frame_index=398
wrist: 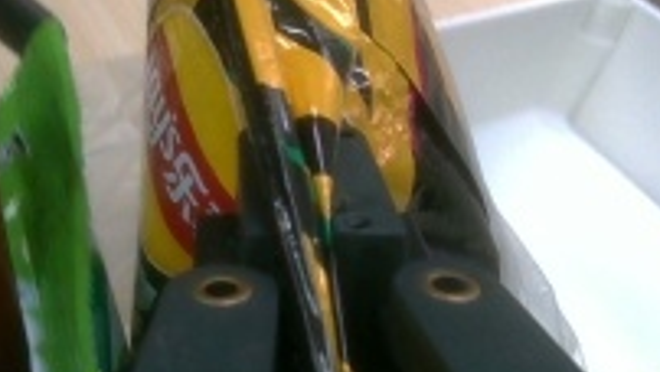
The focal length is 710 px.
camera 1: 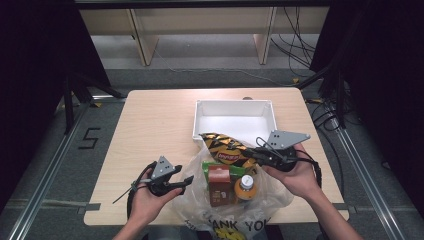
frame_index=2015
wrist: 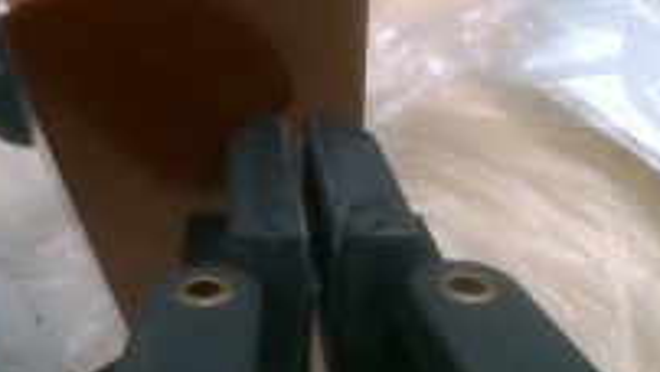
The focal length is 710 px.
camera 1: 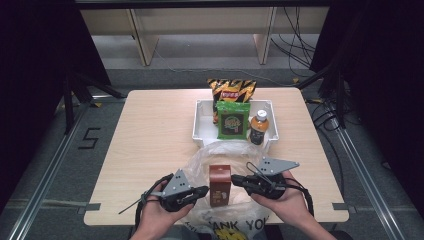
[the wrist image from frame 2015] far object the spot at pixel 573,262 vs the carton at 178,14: The spot at pixel 573,262
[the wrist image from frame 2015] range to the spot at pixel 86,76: 7 centimetres
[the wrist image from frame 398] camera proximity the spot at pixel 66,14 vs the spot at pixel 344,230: The spot at pixel 344,230
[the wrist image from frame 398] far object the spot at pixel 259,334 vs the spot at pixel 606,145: The spot at pixel 606,145
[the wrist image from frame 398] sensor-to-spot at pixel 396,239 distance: 8 centimetres
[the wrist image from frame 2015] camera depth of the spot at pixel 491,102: 30 centimetres
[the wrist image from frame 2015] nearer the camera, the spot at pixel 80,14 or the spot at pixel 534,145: The spot at pixel 80,14
